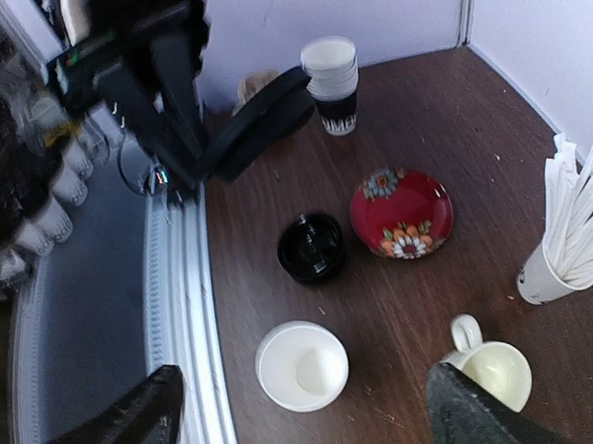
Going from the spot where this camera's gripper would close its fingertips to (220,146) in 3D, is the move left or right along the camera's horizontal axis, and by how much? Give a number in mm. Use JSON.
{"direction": "left", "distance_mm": 40}

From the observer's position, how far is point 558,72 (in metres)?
0.430

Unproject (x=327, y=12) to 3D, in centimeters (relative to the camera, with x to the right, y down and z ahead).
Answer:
(5.9, -46.8, 60.3)

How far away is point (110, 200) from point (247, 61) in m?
0.452

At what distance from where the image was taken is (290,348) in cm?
33.9

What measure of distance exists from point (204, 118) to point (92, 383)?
615mm

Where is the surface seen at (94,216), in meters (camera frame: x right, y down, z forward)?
(-0.475, -0.006, 0.615)

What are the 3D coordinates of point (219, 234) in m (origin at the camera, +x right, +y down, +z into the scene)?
(-0.137, 0.025, 0.516)

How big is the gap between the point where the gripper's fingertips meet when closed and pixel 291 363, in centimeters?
29.7

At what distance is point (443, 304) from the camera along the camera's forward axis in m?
0.381

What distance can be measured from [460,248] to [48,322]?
795 mm

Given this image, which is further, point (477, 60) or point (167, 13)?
point (477, 60)

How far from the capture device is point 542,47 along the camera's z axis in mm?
442

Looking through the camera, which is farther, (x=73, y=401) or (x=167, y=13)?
(x=73, y=401)

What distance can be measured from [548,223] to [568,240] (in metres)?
0.036

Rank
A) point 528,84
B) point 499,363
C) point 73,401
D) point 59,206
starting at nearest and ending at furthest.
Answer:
1. point 499,363
2. point 73,401
3. point 528,84
4. point 59,206

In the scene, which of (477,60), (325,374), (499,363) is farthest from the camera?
(477,60)

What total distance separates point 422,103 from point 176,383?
632 mm

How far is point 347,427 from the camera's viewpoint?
32.9 centimetres

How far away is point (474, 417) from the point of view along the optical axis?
65mm

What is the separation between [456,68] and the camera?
61.3cm

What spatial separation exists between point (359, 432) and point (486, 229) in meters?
0.336

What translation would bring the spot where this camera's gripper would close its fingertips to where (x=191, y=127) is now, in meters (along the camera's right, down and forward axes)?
(-0.057, -0.101, 0.055)

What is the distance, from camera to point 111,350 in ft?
1.445

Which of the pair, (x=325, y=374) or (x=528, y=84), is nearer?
(x=325, y=374)

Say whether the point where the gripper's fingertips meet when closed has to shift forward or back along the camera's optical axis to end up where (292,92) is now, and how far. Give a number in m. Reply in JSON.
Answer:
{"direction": "forward", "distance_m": 0.051}

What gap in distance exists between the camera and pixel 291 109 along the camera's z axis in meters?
0.146
